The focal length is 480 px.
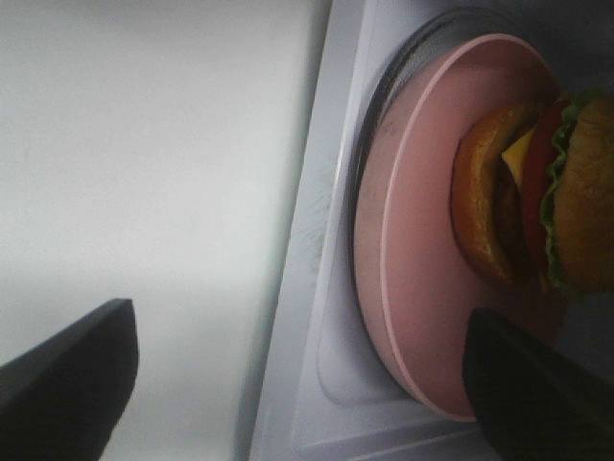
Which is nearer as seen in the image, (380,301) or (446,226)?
(380,301)

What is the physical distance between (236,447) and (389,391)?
87mm

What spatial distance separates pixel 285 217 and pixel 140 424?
123 millimetres

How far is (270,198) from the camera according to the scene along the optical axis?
0.263 metres

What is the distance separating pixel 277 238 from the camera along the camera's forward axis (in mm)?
267

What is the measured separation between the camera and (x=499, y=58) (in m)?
0.252

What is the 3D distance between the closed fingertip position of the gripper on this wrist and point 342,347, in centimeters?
13.4

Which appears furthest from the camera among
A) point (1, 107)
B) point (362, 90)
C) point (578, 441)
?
point (362, 90)

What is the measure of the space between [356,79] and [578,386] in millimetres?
175

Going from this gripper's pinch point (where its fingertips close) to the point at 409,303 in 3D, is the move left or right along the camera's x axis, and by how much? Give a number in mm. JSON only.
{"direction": "right", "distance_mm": 50}

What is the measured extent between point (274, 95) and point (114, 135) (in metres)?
0.089

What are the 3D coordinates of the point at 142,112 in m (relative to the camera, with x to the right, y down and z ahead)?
(-0.076, -0.046, 0.223)

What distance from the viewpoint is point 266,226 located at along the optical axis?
26.2cm

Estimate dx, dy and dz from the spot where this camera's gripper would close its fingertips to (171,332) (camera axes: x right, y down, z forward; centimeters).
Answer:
(-7.0, 1.8, 11.4)

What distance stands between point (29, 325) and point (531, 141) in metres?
0.239

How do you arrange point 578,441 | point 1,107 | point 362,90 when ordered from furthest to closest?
1. point 362,90
2. point 1,107
3. point 578,441

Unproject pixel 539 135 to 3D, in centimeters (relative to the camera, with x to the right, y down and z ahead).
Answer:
(11.2, -3.7, 23.3)

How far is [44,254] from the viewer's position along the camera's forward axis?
20.0 centimetres

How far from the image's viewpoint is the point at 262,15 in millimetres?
257

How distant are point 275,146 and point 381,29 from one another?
0.269ft

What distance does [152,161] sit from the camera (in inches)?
8.88

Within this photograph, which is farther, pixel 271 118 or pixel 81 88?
pixel 271 118

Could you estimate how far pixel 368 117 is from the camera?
0.773 ft

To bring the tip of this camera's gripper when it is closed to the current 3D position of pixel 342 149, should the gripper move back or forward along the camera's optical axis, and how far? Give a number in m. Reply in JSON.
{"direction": "forward", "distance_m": 0.109}

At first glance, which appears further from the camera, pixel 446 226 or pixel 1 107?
pixel 446 226

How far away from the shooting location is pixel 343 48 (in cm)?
23.6

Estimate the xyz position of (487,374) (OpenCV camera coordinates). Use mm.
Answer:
(44, 39, 117)
